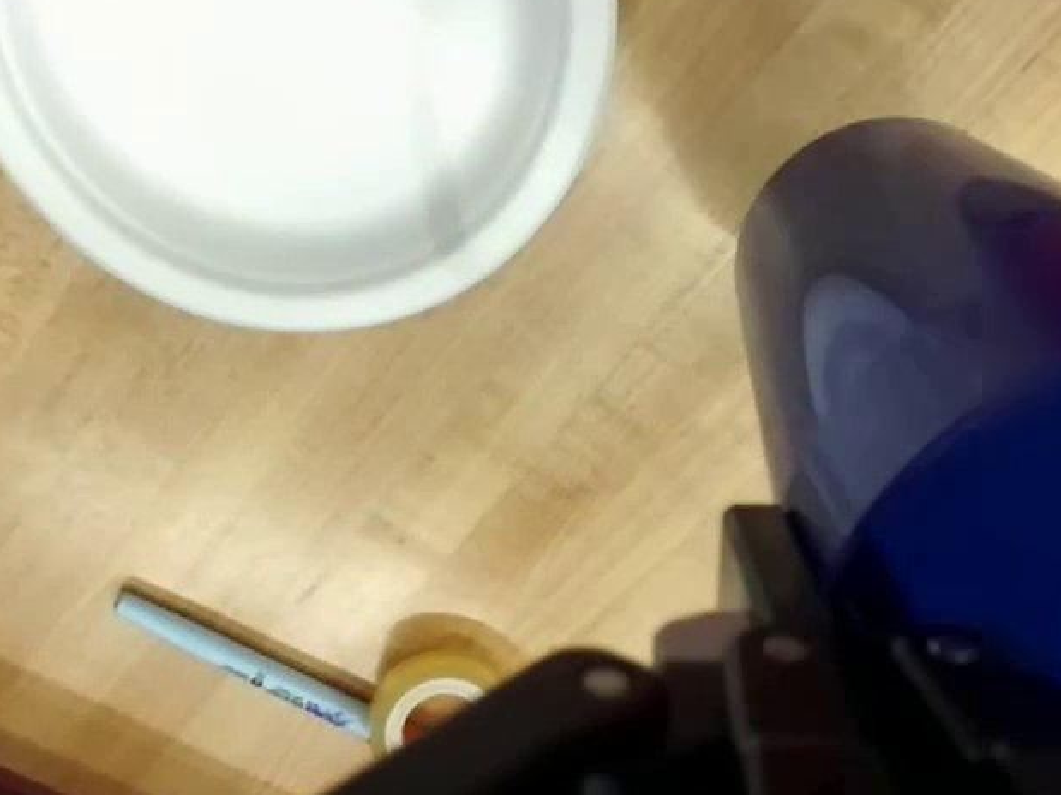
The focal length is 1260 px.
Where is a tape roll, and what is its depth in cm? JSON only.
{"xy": [437, 674], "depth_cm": 39.0}
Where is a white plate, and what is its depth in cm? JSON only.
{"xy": [276, 31], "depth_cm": 29.7}
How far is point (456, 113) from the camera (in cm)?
30.6
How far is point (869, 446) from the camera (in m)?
0.15
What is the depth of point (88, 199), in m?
0.30
